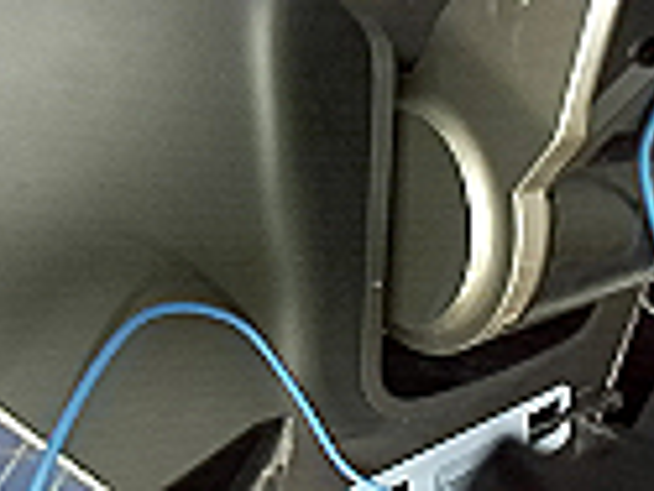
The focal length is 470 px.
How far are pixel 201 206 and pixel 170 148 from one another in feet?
0.09

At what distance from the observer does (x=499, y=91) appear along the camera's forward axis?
163 millimetres

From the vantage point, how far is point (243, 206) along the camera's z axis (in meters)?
0.21

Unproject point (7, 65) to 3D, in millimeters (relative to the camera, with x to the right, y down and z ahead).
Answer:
(-107, -60, 163)

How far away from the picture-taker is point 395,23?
270mm

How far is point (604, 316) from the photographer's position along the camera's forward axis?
376mm

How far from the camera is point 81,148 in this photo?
177 millimetres

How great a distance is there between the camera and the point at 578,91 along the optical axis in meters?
0.14

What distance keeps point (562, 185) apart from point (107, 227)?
174 millimetres

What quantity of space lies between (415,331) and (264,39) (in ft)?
0.47

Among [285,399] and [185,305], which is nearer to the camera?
[185,305]

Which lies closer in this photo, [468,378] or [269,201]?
[269,201]

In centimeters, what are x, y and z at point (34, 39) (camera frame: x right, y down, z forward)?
(-10.0, -7.0, 16.6)

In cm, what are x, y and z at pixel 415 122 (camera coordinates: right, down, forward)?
(3.6, -5.0, 19.0)

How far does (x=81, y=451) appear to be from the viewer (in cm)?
18.6

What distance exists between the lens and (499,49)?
162 millimetres

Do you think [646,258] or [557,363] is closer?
[646,258]

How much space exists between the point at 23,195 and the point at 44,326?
48 mm

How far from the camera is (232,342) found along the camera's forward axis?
215mm

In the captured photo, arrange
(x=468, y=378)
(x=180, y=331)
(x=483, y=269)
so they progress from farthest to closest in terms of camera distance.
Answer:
(x=468, y=378) > (x=180, y=331) > (x=483, y=269)

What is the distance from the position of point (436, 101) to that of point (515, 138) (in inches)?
1.52

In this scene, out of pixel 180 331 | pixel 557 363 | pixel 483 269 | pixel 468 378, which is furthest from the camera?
pixel 557 363

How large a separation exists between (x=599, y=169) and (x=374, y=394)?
143mm
